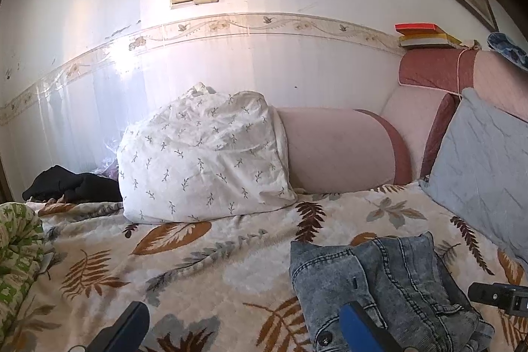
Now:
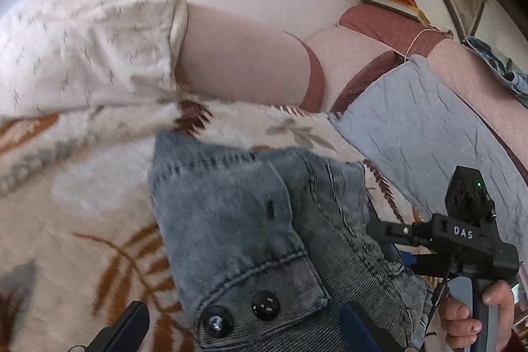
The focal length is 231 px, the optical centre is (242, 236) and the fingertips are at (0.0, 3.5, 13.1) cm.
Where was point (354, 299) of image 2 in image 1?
[402, 328]
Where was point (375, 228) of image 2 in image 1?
[448, 284]
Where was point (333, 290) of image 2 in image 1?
[390, 323]
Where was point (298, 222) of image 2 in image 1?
[374, 288]
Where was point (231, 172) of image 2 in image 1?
[335, 264]
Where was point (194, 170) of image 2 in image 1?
[315, 266]
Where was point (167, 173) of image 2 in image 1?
[300, 268]
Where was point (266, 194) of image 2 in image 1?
[352, 275]
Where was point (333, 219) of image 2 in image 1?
[400, 282]
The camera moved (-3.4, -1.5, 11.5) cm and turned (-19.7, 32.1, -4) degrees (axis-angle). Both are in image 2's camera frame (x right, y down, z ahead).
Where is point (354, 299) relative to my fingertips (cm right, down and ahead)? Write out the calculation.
In image 1: (402, 328)
Lens distortion: too large to triangulate
Depth by eye ≈ 11.1 cm
Right of the camera ≈ 6.0 cm
Down from the camera ≈ 3.4 cm
From the fingertips = (right, down, depth) - fingertips = (6.0, 3.4, 11.1) - (0.0, 3.5, 13.1) = (6.0, -0.1, -2.0) cm
Would closing now pinch that exact spot? no
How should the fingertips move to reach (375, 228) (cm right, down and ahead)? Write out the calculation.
In image 1: (448, 284)
Lens distortion: too large to triangulate
Depth by eye ≈ 18.3 cm
Right of the camera ≈ 11.9 cm
Down from the camera ≈ -0.7 cm
From the fingertips = (right, down, depth) - fingertips = (11.9, -0.7, 18.3) - (0.0, 3.5, 13.1) = (11.9, -4.2, 5.2) cm
Would closing now pinch that exact spot? no
